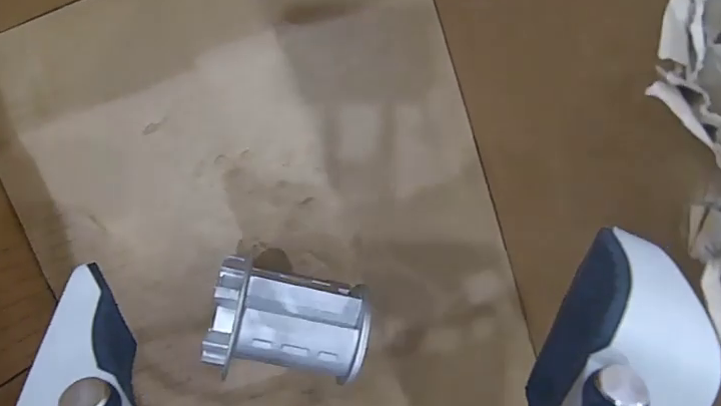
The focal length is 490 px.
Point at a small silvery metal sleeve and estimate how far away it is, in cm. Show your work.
Position in the image: (285, 329)
Opposite edges: (215, 309), (367, 343)
Apparent span = √((367 − 215)² + (343 − 309)²) = 156 px
True span ≈ 6.2 cm
Distance = focal length × true span / apparent span = 490 × 6.2 / 156 = 19.5 cm
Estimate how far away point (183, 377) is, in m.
0.240
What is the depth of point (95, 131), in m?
0.219
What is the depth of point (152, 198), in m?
0.225
